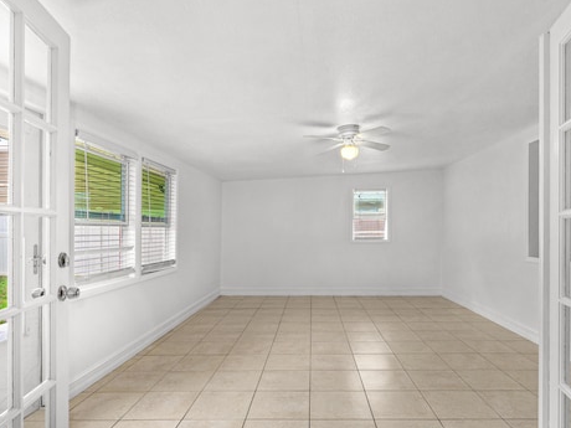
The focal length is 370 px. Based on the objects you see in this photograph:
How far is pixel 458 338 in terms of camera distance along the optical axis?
403 centimetres

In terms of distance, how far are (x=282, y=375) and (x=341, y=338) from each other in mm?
1267

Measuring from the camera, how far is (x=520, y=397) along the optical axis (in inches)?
100

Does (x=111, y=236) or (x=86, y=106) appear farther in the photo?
(x=111, y=236)

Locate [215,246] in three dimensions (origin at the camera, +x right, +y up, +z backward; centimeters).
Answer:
(-123, -58, -658)

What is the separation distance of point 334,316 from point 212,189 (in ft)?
9.78

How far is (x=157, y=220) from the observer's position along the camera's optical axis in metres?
4.28

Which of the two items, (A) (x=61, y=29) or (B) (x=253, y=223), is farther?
(B) (x=253, y=223)

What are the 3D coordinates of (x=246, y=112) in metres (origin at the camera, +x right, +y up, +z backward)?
(-0.32, 0.83, -3.09)

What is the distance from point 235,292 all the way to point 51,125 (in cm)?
566

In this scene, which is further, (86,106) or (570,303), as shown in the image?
(86,106)

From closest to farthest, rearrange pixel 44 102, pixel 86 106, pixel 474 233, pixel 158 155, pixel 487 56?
1. pixel 44 102
2. pixel 487 56
3. pixel 86 106
4. pixel 158 155
5. pixel 474 233

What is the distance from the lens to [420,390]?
8.94 feet

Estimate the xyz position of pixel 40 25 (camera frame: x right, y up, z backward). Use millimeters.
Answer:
(-906, 697, -1444)

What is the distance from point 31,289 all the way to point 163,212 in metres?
3.13

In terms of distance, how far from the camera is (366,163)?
562 cm

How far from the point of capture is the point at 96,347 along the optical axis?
3030mm

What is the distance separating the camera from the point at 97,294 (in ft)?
9.87

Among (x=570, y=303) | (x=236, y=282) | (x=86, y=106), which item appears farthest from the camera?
(x=236, y=282)

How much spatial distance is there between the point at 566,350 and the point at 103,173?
3399mm

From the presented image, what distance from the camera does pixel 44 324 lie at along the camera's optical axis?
1.46m

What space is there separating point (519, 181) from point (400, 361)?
8.20 feet

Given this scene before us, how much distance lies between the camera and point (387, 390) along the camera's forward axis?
2.74 m
